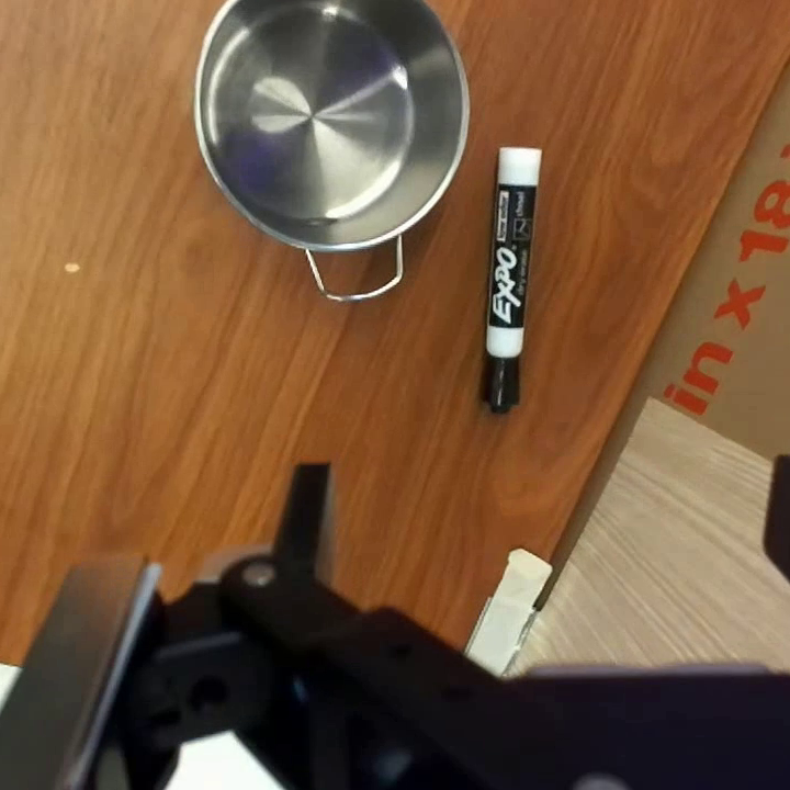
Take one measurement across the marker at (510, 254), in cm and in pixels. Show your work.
Actual span ≈ 11.8 cm
Edge pixels: (496, 413), (521, 147)
Span in pixels = √((521 − 496)² + (413 − 147)²) = 267 px
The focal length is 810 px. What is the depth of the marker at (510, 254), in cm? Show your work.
Distance from the camera = focal length × actual span ÷ span in pixels = 810 × 11.8 ÷ 267 = 35.8 cm
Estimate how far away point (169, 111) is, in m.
0.320
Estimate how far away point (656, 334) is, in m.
0.398
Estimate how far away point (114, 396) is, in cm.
34.6
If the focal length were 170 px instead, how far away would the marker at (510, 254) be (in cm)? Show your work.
Distance from the camera = focal length × actual span ÷ span in pixels = 170 × 11.8 ÷ 267 = 7.5 cm
